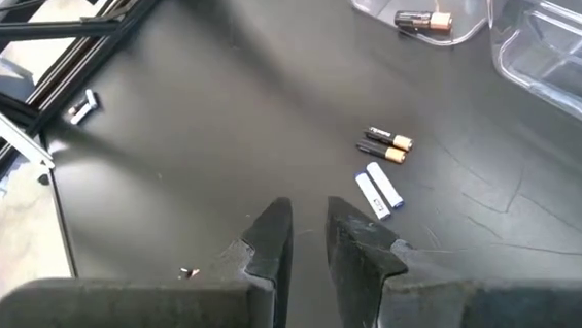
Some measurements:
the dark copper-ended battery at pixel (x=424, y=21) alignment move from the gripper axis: 12.9 centimeters right, 6.3 centimeters up.
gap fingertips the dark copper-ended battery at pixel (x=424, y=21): 27.7 centimeters.
